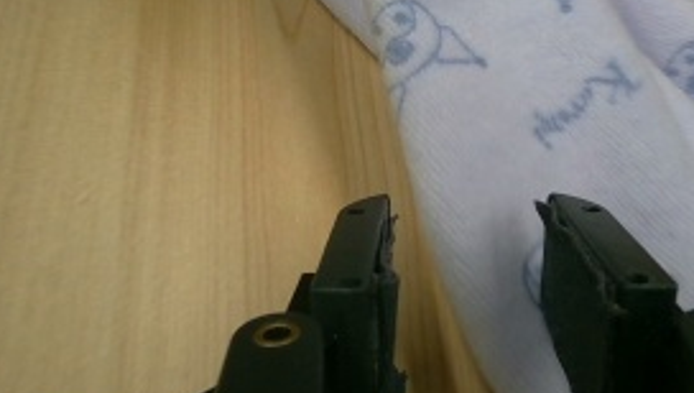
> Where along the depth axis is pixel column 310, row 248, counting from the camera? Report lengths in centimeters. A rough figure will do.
About 13 centimeters.
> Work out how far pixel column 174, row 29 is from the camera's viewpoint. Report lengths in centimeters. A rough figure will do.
The camera is 17 centimeters from pixel column 174, row 29.
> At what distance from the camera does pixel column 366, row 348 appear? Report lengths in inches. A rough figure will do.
That's 3 inches.
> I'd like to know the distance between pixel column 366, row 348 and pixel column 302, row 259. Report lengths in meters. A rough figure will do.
Best guess: 0.07 meters.
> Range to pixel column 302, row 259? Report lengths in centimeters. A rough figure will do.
13 centimeters.
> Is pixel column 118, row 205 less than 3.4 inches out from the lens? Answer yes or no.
no
